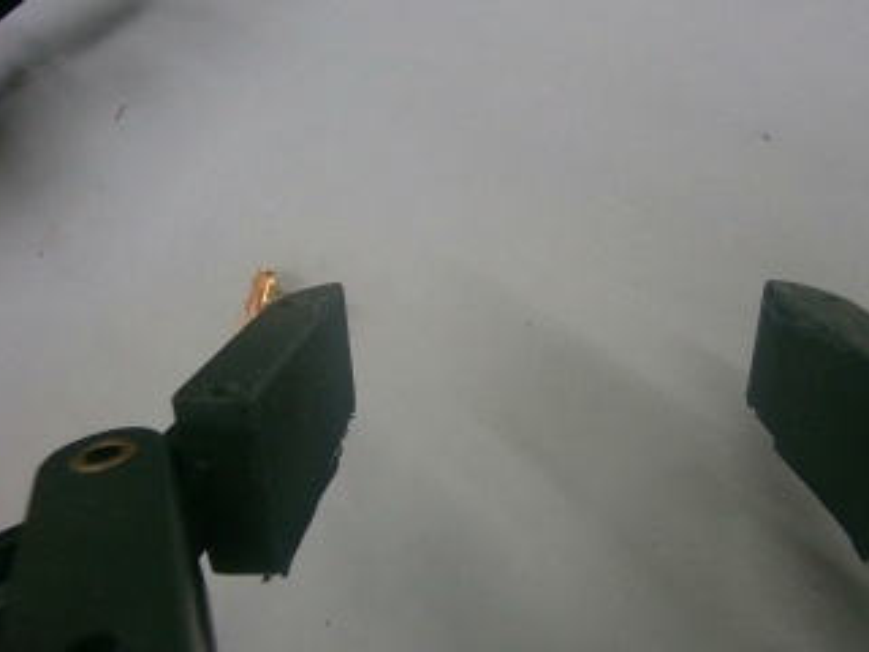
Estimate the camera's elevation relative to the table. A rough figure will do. 116 mm.
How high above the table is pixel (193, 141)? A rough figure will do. 0 mm.
